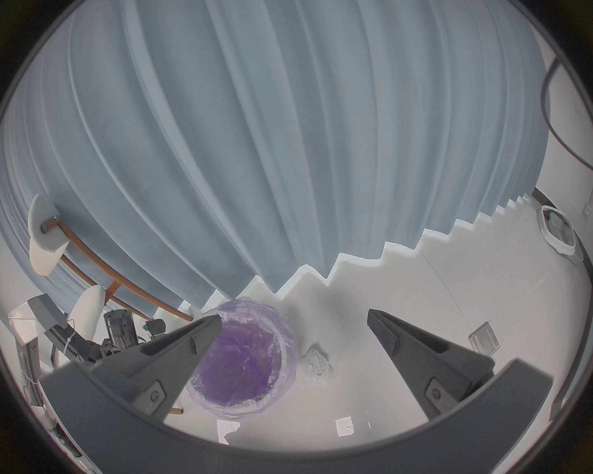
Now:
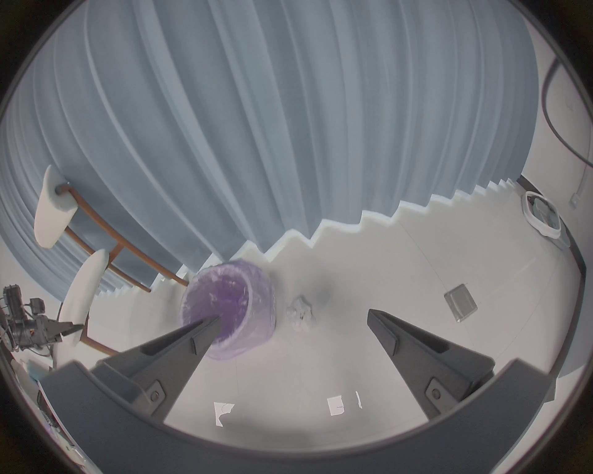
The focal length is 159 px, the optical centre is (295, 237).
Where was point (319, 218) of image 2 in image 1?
[336, 252]
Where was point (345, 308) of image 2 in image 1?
[366, 357]
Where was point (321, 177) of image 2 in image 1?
[340, 210]
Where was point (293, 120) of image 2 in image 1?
[312, 146]
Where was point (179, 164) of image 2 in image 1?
[173, 198]
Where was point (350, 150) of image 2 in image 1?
[377, 181]
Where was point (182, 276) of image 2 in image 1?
[185, 311]
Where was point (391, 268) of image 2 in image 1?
[416, 310]
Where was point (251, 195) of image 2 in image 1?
[259, 233]
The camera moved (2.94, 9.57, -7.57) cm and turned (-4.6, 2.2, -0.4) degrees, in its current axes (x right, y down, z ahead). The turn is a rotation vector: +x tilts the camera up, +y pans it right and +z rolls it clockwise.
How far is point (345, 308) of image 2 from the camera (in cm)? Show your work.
Same point in image 1: (366, 357)
Lens distortion: too large to triangulate
Estimated depth ≈ 50.0 cm
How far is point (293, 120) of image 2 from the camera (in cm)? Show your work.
Same point in image 1: (312, 146)
Lens distortion: too large to triangulate
Estimated depth ≈ 36.0 cm
